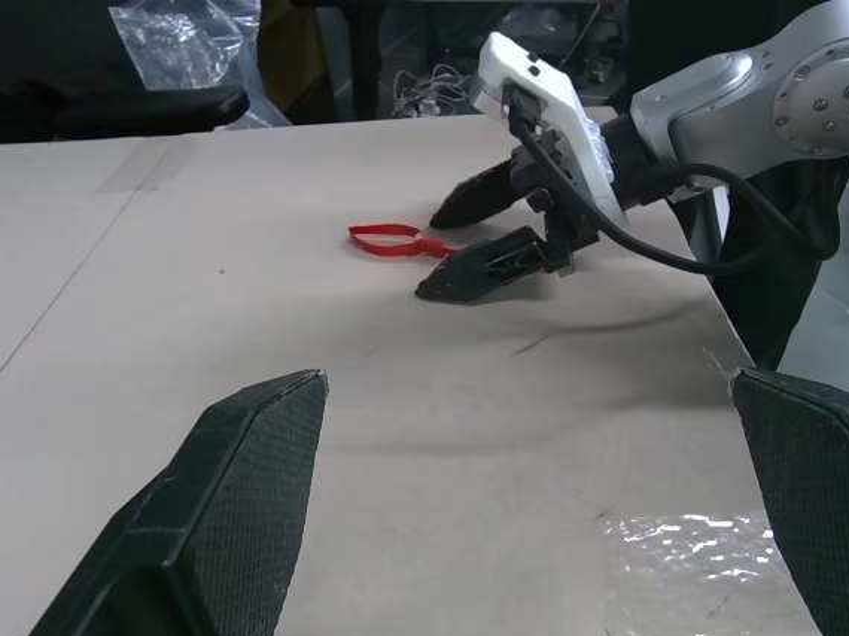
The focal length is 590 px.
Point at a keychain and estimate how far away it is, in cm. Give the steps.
Pixel: (390, 240)
Edge pixels: (350, 240), (440, 240)
Size in pixels = 440 - 350 = 90 px
True size ≈ 6.0 cm
Depth = focal length × true size / size in pixels = 590 × 6.0 / 90 = 39.3 cm
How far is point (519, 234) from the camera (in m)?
0.320
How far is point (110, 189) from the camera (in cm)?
46.7
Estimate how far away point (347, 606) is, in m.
0.205
